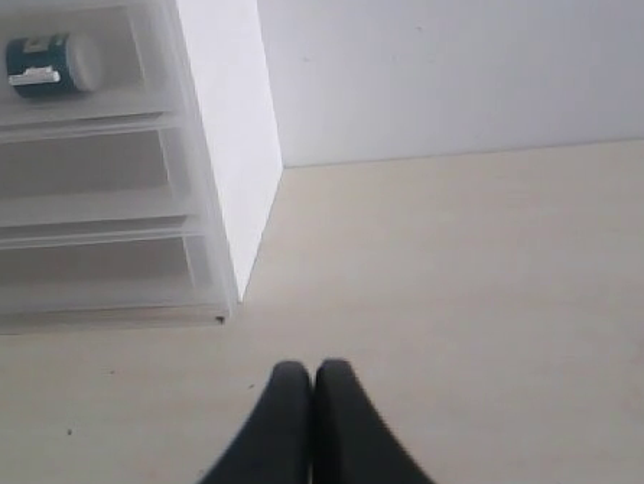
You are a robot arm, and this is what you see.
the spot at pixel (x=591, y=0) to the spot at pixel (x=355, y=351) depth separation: 15.7 cm
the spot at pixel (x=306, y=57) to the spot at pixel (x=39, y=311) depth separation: 12.9 cm
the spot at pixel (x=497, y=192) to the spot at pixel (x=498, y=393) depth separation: 21.6 cm
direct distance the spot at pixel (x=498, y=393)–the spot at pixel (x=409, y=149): 34.2 cm
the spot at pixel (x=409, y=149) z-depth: 69.6 cm
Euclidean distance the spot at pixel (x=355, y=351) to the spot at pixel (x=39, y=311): 24.2 cm
